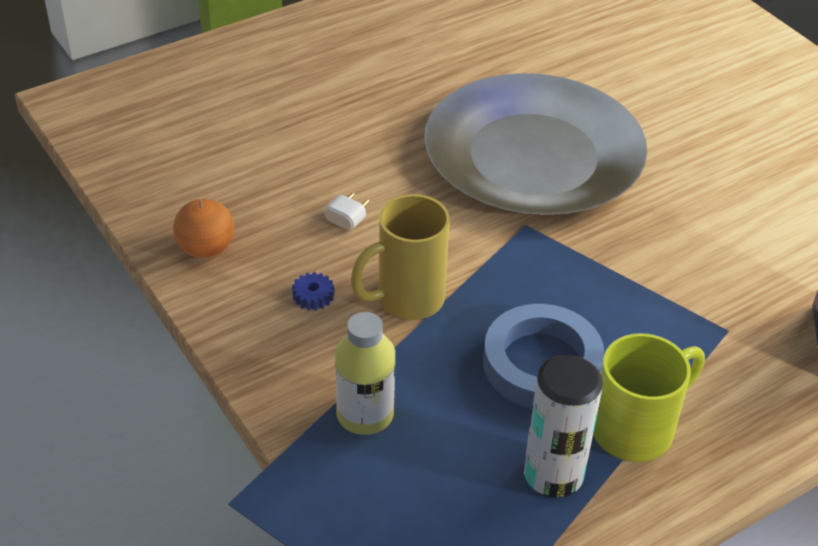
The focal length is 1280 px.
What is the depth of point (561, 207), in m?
1.356
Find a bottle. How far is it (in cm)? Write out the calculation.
Position in the image: (365, 376)
Edge pixels: (336, 373), (394, 373)
Size in pixels = 394 − 336 = 58 px
Real size ≈ 5.0 cm
Distance = focal length × real size / size in pixels = 1280 × 5.0 / 58 = 110.3 cm
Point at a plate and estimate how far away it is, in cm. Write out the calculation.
Position in the image: (536, 143)
Edge pixels: (425, 132), (647, 155)
Size in pixels = √((647 − 425)² + (155 − 132)²) = 223 px
Real size ≈ 24.6 cm
Distance = focal length × real size / size in pixels = 1280 × 24.6 / 223 = 141.2 cm
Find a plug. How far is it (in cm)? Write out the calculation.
Position in the image: (345, 212)
Edge pixels: (330, 202), (364, 218)
Size in pixels = √((364 − 330)² + (218 − 202)²) = 38 px
Real size ≈ 3.9 cm
Distance = focal length × real size / size in pixels = 1280 × 3.9 / 38 = 131.4 cm
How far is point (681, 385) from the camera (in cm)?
112.8
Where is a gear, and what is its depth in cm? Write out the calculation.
Position in the image: (313, 291)
Edge pixels: (292, 291), (333, 291)
Size in pixels = 333 − 292 = 41 px
Real size ≈ 4.0 cm
Distance = focal length × real size / size in pixels = 1280 × 4.0 / 41 = 124.9 cm
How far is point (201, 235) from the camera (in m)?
1.276
